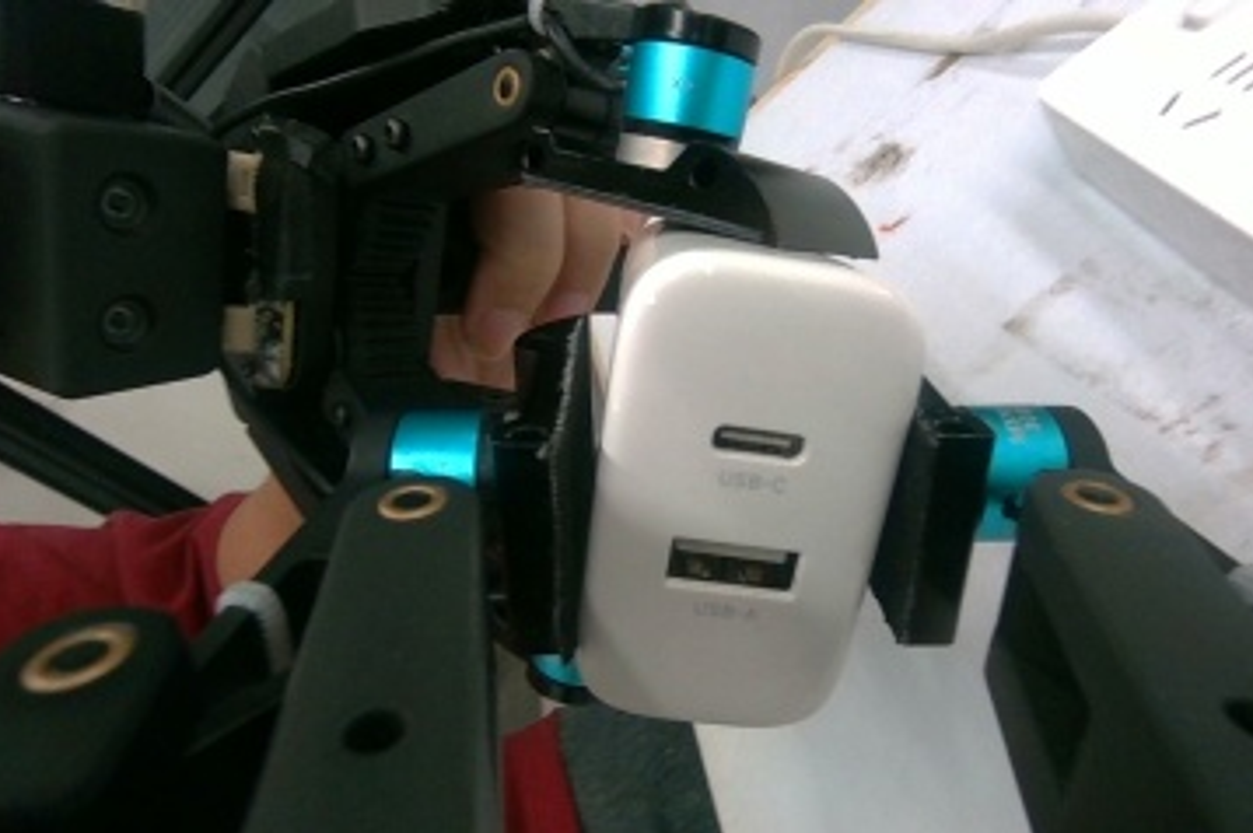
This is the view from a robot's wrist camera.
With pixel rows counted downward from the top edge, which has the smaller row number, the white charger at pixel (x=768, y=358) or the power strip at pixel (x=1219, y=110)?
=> The power strip.
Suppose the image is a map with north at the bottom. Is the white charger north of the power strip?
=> Yes.
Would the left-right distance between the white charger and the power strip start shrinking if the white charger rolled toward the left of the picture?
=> No.
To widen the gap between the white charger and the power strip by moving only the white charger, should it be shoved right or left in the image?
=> Left.
